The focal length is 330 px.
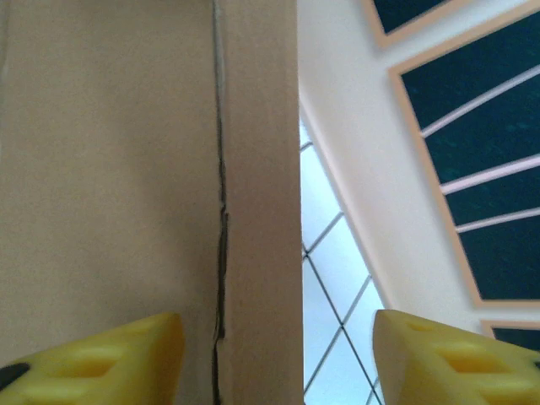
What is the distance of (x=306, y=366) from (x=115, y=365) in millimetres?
304

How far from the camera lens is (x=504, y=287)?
1.330ft

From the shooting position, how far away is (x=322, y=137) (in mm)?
434

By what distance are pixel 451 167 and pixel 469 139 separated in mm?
36

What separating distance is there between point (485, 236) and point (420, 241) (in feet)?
0.243

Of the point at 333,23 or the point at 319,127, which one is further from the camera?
the point at 319,127

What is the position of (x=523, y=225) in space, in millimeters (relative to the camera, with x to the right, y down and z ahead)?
(279, 22, 363)

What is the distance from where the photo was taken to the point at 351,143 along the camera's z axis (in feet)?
1.401

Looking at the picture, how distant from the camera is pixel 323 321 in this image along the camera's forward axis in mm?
364

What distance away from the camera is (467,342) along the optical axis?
0.070 m

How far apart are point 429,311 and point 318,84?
0.355 metres

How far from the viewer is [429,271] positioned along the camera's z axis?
45.0 cm

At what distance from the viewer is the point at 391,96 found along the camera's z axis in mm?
377

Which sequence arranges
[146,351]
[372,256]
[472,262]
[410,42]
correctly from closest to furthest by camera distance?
[146,351] → [410,42] → [472,262] → [372,256]

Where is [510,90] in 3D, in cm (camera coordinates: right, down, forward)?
(23.1, -11.1, 31.7)

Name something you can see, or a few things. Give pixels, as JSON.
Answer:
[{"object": "box", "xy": [127, 169]}]

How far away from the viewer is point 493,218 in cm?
37.7

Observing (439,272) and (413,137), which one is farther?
(439,272)
